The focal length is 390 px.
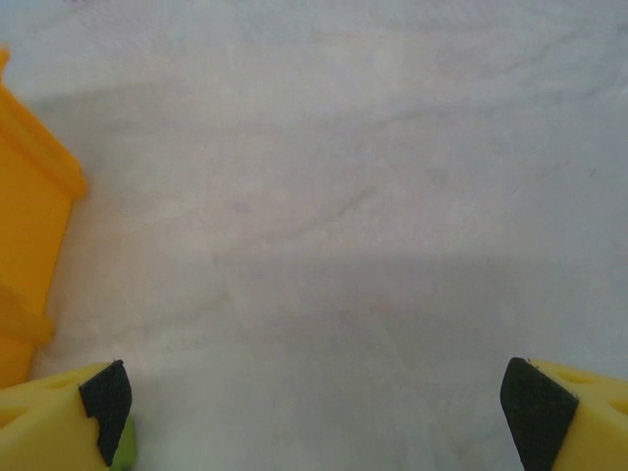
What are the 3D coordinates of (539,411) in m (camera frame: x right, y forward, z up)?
(0.048, 0.079, -0.036)

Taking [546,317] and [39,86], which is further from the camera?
[39,86]

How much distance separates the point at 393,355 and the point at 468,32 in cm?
22.8

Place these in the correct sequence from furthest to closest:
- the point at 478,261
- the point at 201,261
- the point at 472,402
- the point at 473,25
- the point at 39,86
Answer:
the point at 39,86 > the point at 473,25 > the point at 201,261 > the point at 478,261 > the point at 472,402

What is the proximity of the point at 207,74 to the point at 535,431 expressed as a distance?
283 millimetres

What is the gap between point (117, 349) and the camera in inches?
7.16

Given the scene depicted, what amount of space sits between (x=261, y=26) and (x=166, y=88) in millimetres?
91

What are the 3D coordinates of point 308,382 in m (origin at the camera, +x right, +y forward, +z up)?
(0.000, 0.163, -0.062)

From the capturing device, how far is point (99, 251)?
0.212 m

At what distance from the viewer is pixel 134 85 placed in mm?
284

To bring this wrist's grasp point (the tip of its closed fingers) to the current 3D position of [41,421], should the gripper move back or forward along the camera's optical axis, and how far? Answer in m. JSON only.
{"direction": "back", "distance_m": 0.029}

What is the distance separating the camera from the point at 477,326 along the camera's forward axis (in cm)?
16.5

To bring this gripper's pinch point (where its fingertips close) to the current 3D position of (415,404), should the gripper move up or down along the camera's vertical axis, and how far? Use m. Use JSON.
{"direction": "down", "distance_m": 0.032}

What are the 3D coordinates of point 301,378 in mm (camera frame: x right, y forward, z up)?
(-3, 164, -60)

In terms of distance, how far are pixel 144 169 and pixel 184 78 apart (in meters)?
0.086

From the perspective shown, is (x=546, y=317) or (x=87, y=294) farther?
(x=87, y=294)

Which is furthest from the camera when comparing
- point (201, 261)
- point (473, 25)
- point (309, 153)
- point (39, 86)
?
point (39, 86)

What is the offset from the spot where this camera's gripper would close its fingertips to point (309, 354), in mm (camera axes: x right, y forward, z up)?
(-1, 76, -17)

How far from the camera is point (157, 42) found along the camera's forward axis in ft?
1.016

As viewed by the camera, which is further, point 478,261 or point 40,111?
point 40,111

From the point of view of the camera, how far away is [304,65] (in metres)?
0.270

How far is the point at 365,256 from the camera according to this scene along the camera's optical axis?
0.620 ft

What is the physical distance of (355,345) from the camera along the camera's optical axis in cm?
16.8

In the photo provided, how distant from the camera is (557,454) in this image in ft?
0.243

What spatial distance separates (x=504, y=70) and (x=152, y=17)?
288 millimetres

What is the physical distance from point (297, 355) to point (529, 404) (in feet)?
0.337

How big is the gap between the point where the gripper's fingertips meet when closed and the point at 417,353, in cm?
8.4
